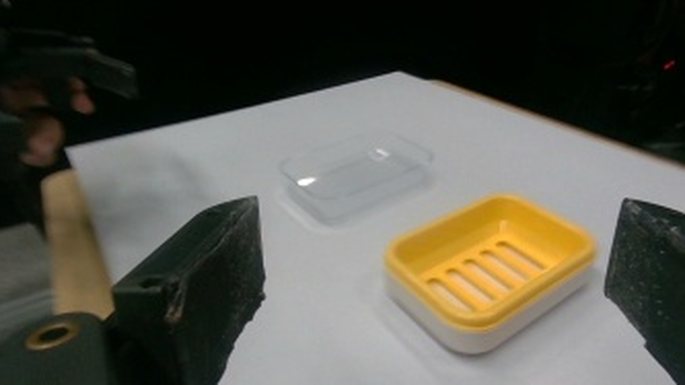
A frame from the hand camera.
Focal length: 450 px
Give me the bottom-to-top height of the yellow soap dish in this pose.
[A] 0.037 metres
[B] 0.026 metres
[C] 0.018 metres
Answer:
[A]
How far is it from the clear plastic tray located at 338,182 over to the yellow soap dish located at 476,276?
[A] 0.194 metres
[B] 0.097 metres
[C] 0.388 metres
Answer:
[A]
